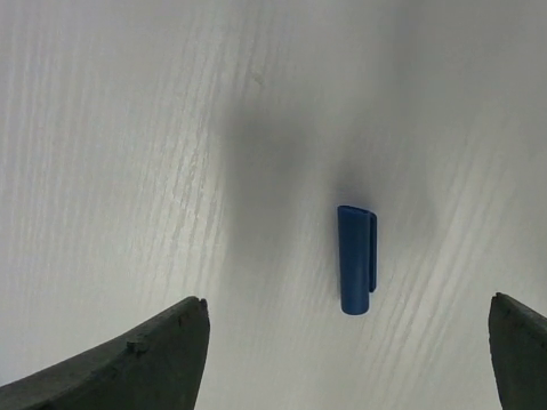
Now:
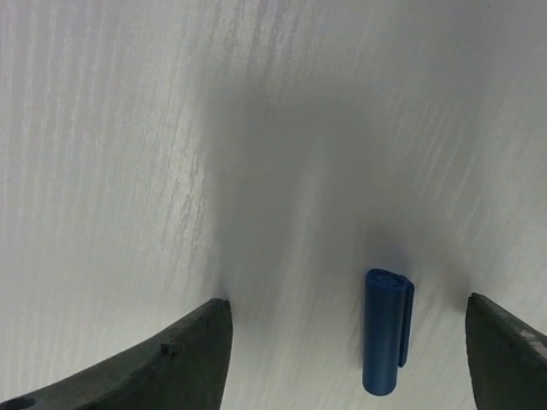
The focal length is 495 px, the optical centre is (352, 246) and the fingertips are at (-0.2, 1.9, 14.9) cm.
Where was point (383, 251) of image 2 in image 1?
[350, 191]
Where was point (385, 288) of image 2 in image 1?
[353, 217]
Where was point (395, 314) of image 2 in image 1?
[364, 243]
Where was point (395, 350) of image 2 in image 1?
[365, 271]
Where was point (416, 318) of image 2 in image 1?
[382, 248]
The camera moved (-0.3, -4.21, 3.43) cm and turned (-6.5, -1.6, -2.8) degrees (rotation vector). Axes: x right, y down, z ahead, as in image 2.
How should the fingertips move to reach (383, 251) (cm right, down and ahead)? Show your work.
Same point in image 1: (350, 191)
Lens distortion: small
Without the rotation = (350, 191) rotated by (6.5, 1.6, 2.8) degrees = (368, 133)
Disparity in y = 133 − 251 = -118 px
Pixels from centre = 133 − 246 = -113 px
Depth = (focal length × move down − pixels from centre × move ahead) ÷ disparity = (495 × (-4.21) − (-113) × 3.43) ÷ (-118) = (-2083.95 − (-387.59)) ÷ (-118) = -1696.36 ÷ (-118) = 14.4 cm
Right of the camera = (x − centre x) × depth ÷ focal length = (383 − 352) × 14.4 ÷ 495 = 0.9 cm
Down from the camera = (y − centre y) × depth ÷ focal length = (251 − 246) × 14.4 ÷ 495 = 0.1 cm
Offset = (right, down, depth) − fingertips = (0.9, 0.1, 14.4) − (-0.2, 1.9, 14.9) = (1.1, -1.8, -0.5) cm
Is that point where the fingertips would close? maybe
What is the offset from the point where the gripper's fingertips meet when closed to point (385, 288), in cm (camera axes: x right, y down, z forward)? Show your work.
Same point in image 1: (353, 217)
Lens distortion: small
Without the rotation = (353, 217) rotated by (6.5, 1.6, 2.8) degrees = (370, 160)
Disparity in y = 160 − 288 = -128 px
Pixels from centre = 160 − 246 = -86 px
Depth = (focal length × move down − pixels from centre × move ahead) ÷ disparity = (495 × (-4.21) − (-86) × 3.43) ÷ (-128) = (-2083.95 − (-294.98)) ÷ (-128) = -1788.97 ÷ (-128) = 14.0 cm
Right of the camera = (x − centre x) × depth ÷ focal length = (385 − 352) × 14.0 ÷ 495 = 0.9 cm
Down from the camera = (y − centre y) × depth ÷ focal length = (288 − 246) × 14.0 ÷ 495 = 1.2 cm
Offset = (right, down, depth) − fingertips = (0.9, 1.2, 14.0) − (-0.2, 1.9, 14.9) = (1.1, -0.7, -0.9) cm
Is that point where the fingertips would close? maybe
